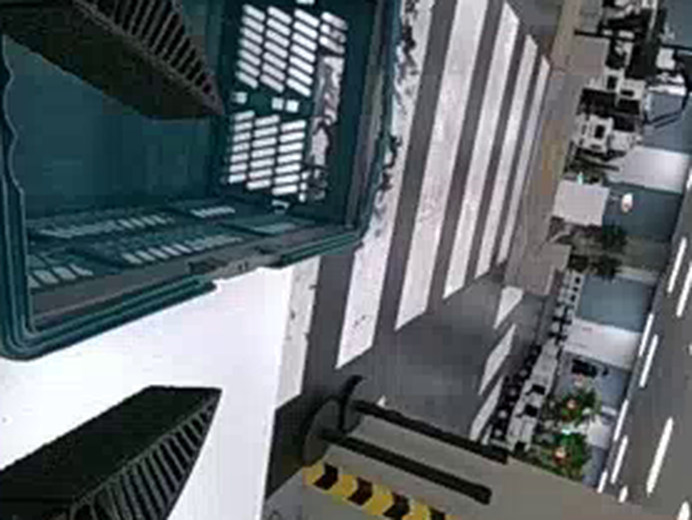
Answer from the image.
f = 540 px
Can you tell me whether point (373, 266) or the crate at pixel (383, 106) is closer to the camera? The crate at pixel (383, 106)
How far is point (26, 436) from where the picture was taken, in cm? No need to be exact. 42 cm
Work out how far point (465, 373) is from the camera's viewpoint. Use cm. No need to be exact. 585 cm
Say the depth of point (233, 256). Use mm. 337 mm
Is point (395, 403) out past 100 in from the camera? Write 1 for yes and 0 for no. 1
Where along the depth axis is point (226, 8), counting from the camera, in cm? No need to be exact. 48 cm
